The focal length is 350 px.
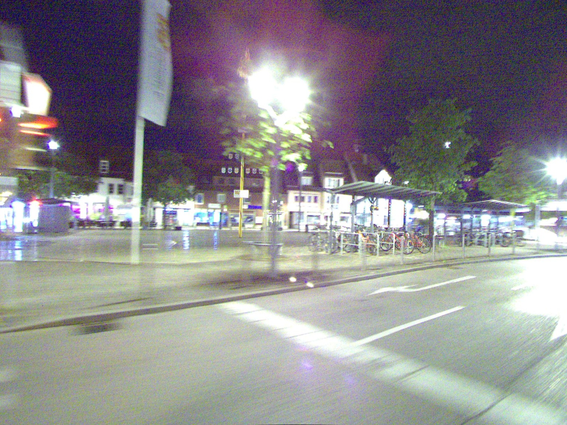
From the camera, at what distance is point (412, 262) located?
1124 centimetres

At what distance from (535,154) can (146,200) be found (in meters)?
39.3

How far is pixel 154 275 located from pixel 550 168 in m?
25.1

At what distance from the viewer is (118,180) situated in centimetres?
5263

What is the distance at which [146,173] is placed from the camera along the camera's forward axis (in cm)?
4248

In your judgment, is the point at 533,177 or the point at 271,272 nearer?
the point at 271,272

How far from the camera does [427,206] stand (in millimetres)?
17915

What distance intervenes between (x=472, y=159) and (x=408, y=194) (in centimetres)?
465

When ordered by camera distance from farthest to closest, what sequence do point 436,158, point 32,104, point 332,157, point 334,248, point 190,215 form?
1. point 332,157
2. point 190,215
3. point 436,158
4. point 334,248
5. point 32,104

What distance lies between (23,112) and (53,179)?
1490 inches

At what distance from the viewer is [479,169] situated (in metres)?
25.0

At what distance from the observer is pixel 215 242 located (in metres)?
17.5

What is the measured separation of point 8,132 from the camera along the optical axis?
17.8 feet

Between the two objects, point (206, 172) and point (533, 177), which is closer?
point (533, 177)

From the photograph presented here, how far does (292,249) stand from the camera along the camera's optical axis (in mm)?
14187

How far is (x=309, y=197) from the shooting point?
59.1 meters

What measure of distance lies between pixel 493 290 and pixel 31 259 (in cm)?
1244

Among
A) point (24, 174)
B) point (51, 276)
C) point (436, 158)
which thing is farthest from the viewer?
point (24, 174)

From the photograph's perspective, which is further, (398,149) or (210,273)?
(398,149)

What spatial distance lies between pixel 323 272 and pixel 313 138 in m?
4.59

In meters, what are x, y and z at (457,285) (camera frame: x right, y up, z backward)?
(4.10, -1.65, -8.01)

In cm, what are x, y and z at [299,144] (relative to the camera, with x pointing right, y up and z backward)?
(57, 218, -1166)

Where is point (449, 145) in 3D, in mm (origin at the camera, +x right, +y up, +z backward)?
(8418, 3280, -17336)
